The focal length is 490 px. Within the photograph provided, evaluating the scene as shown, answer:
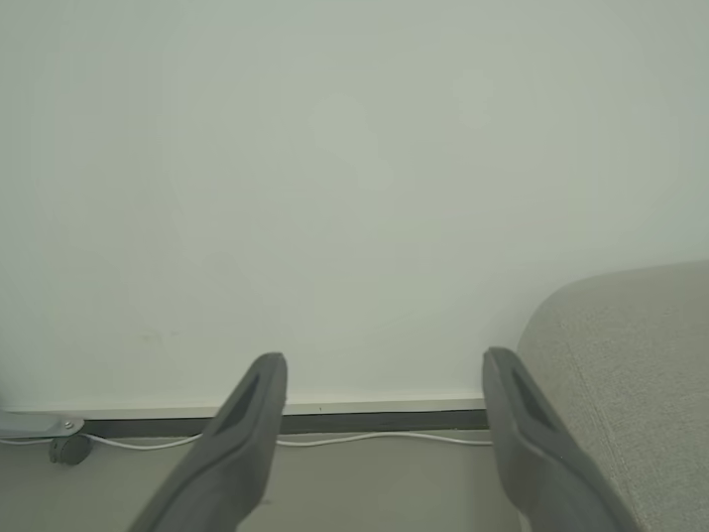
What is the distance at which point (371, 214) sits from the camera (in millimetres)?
683

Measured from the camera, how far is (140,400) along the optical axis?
90.4cm

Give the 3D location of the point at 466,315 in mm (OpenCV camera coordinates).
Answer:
(168, 74, 728)

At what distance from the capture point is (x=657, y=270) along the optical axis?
0.49 m

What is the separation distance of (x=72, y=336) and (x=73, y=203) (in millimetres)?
254

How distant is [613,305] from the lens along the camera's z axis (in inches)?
17.27

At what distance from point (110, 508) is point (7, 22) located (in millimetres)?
709

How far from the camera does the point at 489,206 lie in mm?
653

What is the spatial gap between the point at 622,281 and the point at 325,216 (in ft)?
1.26

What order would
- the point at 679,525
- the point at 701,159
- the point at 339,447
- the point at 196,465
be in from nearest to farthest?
1. the point at 196,465
2. the point at 679,525
3. the point at 701,159
4. the point at 339,447

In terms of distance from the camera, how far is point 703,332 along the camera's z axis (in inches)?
14.15

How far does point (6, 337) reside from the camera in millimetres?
877

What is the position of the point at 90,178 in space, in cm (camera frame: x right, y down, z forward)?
(-37.3, -12.2, 72.3)

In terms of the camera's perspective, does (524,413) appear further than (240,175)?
No

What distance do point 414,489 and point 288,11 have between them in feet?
2.18

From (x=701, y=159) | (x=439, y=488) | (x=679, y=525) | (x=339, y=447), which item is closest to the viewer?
(x=679, y=525)

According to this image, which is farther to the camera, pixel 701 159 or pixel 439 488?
pixel 439 488

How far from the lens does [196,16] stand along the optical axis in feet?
2.01

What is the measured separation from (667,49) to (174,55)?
0.57 m

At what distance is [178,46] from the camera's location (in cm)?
63.1

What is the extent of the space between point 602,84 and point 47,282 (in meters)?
0.85

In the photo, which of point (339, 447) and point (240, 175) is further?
point (339, 447)

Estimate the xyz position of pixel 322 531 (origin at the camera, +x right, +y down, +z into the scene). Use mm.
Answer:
(-47, 382, 667)
